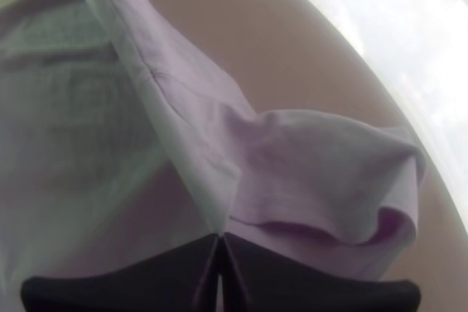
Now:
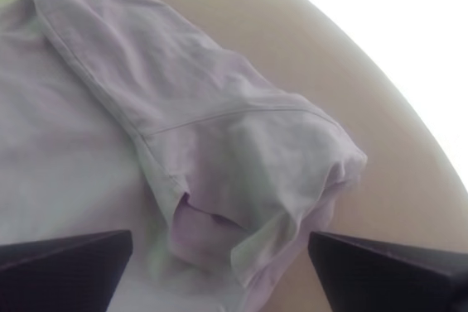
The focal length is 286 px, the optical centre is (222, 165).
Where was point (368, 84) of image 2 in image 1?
[377, 119]
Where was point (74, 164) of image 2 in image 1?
[44, 209]
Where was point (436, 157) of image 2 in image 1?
[442, 205]
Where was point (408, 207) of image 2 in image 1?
[402, 265]
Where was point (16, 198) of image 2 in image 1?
out of view
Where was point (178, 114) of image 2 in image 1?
[151, 162]
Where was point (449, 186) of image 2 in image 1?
[451, 238]
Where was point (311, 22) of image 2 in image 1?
[320, 41]
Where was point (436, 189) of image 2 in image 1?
[436, 243]
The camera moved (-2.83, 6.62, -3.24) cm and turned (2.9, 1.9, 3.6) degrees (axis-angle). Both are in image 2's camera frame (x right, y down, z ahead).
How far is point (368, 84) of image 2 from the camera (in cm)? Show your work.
In image 1: (377, 119)
Lens distortion: too large to triangulate
Depth ≈ 37.5 cm
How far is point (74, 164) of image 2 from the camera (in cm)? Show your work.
In image 1: (44, 209)
Lens distortion: too large to triangulate
Depth ≈ 25.8 cm
